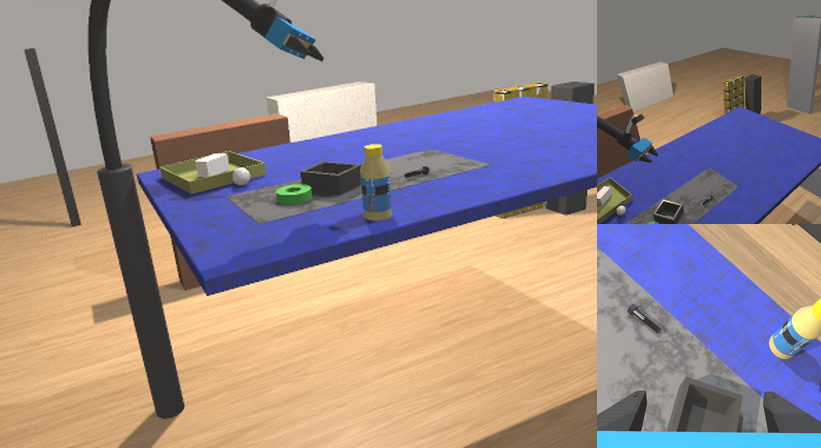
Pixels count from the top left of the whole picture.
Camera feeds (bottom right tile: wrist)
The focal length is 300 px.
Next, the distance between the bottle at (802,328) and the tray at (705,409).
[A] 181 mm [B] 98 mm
[A]
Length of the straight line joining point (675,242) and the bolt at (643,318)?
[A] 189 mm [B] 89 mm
[A]
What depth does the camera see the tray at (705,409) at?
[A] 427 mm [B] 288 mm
[A]
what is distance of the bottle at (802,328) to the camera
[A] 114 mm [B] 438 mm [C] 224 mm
[B]
